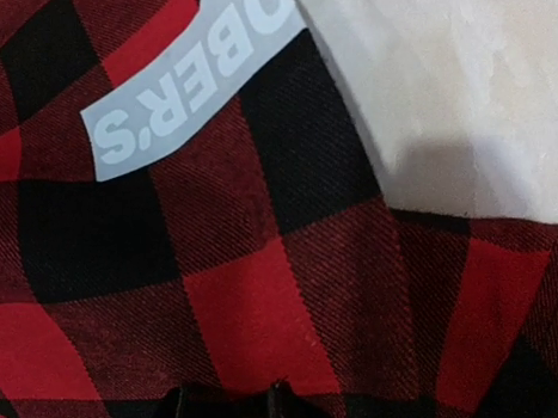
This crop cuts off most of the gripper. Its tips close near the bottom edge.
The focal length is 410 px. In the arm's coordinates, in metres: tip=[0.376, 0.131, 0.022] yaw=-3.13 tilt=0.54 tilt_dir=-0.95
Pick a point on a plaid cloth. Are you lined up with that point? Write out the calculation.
Plaid cloth: pixel (29, 302)
Spot straight below the gripper: (229, 404)
Error right in the image ~ -0.053 m
Error up in the image ~ 0.025 m
Image right, in the arm's axes = (cos(yaw), sin(yaw)) = (cos(-3.13), sin(-3.13)) = (-1.000, -0.012)
Image up, in the arm's axes = (-sin(yaw), cos(yaw)) = (0.012, -1.000)
Move = error right * image right + error up * image up = -0.053 * (-1.000, -0.012) + 0.025 * (0.012, -1.000) = (0.053, -0.024) m
Target = tip + move = (0.376, 0.131) + (0.053, -0.024) = (0.429, 0.107) m
Length of the move = sqrt(0.053**2 + (-0.024)**2) = 0.058 m
Lined up (within 0.02 m)? 0.058 >= 0.02, so no
